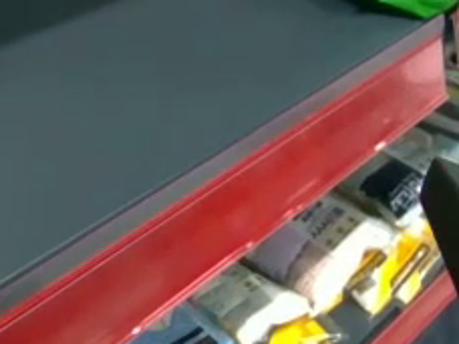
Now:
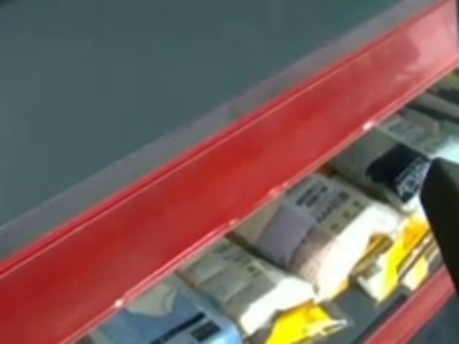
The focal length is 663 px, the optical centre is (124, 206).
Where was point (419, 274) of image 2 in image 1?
[413, 287]
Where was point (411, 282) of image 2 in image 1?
[405, 295]
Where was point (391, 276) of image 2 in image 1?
[385, 290]
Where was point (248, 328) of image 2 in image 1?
[245, 342]
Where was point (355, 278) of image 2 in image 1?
[349, 292]
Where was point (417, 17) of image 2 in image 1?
[405, 58]
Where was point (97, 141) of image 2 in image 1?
[99, 190]
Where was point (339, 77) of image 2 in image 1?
[328, 120]
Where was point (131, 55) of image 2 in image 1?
[131, 100]
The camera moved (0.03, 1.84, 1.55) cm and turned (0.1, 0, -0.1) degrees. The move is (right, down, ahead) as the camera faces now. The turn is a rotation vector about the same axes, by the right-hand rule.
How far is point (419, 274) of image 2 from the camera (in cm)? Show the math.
In image 1: (413, 287)
Lens distortion: small
Without the rotation = (413, 287) rotated by (-0.1, 0, 0.1) degrees = (413, 289)
Disparity in y = 289 - 274 = 15 px
Pixels from centre = 289 - 206 = 83 px
Depth = (focal length * move down - pixels from centre * move ahead) / disparity = (663 * 1.84 - 83 * 1.55) / 15 = (1219.92 - 128.65) / 15 = 1091.27 / 15 = 72.8 cm
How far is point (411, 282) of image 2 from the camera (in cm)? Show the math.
In image 1: (405, 295)
Lens distortion: small
Without the rotation = (405, 295) rotated by (-0.1, 0, 0.1) degrees = (405, 297)
Disparity in y = 297 - 282 = 15 px
Pixels from centre = 297 - 206 = 91 px
Depth = (focal length * move down - pixels from centre * move ahead) / disparity = (663 * 1.84 - 91 * 1.55) / 15 = (1219.92 - 141.05) / 15 = 1078.87 / 15 = 71.9 cm
